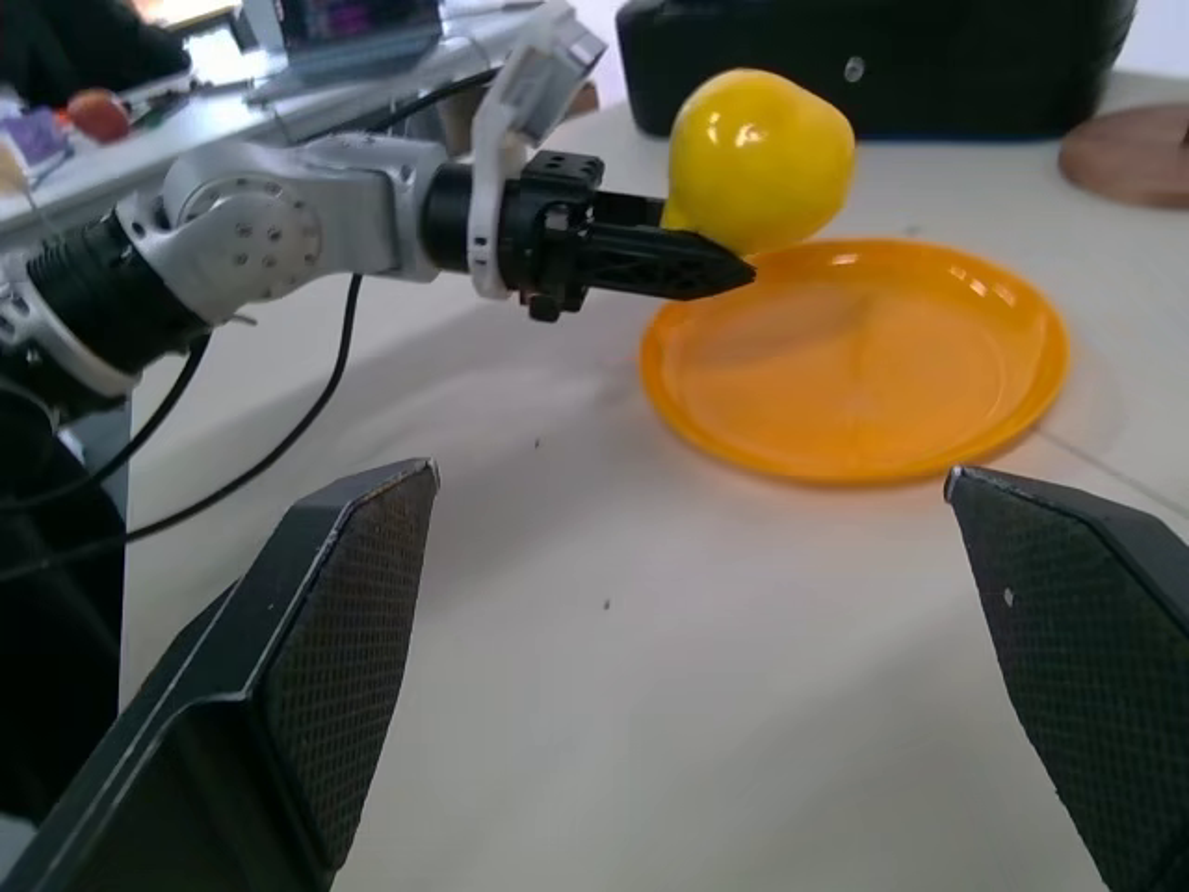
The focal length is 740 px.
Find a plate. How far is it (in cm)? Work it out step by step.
Location: (875, 374)
Endpoints: (640, 362), (1069, 362)
Size in the image = 1069 - 640 = 429 px
Actual size: about 18.8 cm
Depth = focal length * actual size / size in the image = 740 * 18.8 / 429 = 32.4 cm
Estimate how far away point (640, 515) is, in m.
0.32
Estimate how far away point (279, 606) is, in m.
0.06
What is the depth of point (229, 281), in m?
0.31
